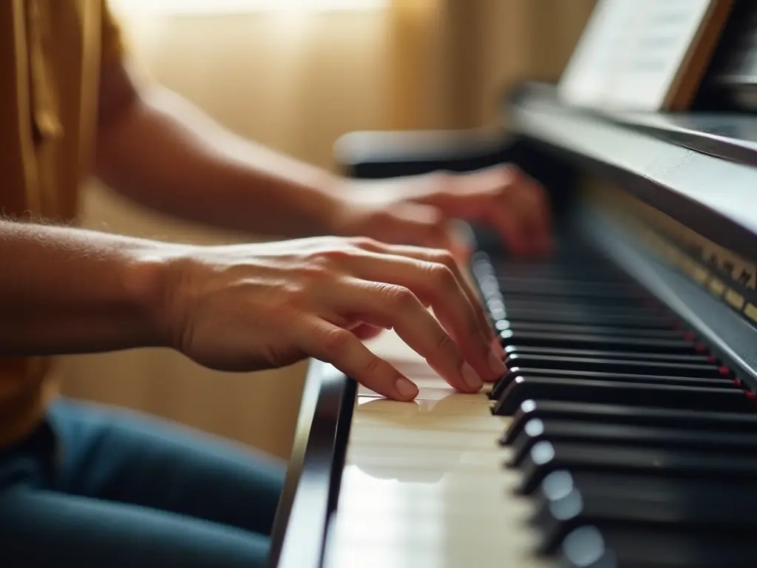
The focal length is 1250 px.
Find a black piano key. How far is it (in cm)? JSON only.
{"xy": [621, 396], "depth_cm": 45.4}
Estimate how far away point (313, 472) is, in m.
0.41
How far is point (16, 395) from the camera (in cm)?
59.6
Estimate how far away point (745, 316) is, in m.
0.48
